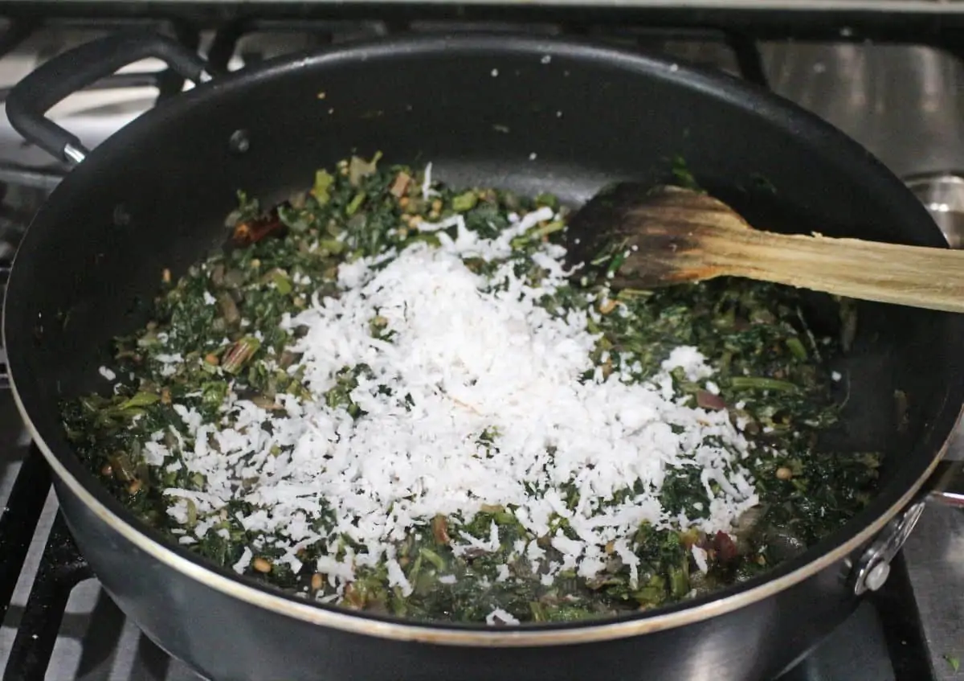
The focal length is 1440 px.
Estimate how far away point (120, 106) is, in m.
0.558
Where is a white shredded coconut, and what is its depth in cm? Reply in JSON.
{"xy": [458, 424], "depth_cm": 48.3}
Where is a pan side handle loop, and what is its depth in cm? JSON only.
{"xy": [83, 75], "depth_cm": 48.7}
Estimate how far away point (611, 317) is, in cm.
53.2
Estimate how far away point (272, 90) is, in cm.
51.9
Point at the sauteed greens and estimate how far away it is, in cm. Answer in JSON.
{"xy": [392, 383], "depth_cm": 49.8}
